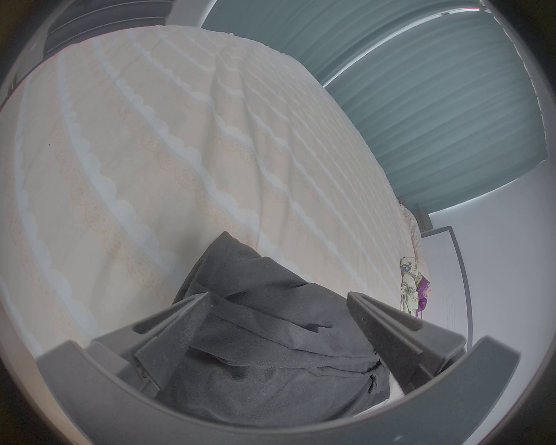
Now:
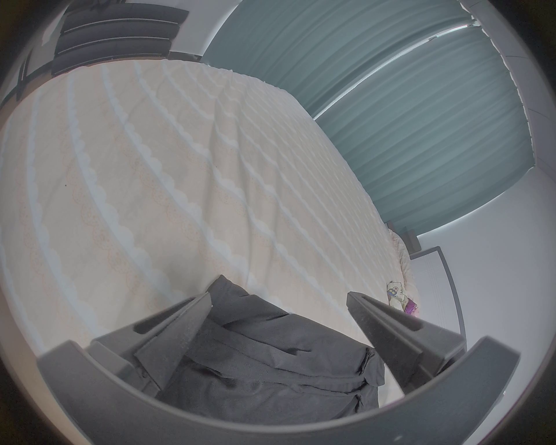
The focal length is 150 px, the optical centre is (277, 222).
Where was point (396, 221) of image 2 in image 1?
[409, 197]
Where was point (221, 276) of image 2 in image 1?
[224, 233]
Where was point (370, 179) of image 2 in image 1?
[383, 151]
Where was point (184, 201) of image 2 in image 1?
[179, 146]
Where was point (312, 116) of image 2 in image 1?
[321, 82]
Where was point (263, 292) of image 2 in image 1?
[277, 255]
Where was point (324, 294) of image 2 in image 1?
[344, 262]
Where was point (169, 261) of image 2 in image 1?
[159, 214]
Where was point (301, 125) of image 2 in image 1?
[310, 88]
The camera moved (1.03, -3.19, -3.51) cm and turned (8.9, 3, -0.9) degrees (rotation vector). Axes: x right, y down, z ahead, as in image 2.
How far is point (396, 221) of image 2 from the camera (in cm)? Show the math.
Same point in image 1: (409, 197)
Lens distortion: too large to triangulate
Depth by eye ≈ 152.1 cm
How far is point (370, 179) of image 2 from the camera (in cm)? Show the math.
Same point in image 1: (383, 151)
Lens distortion: too large to triangulate
Depth by eye ≈ 136.8 cm
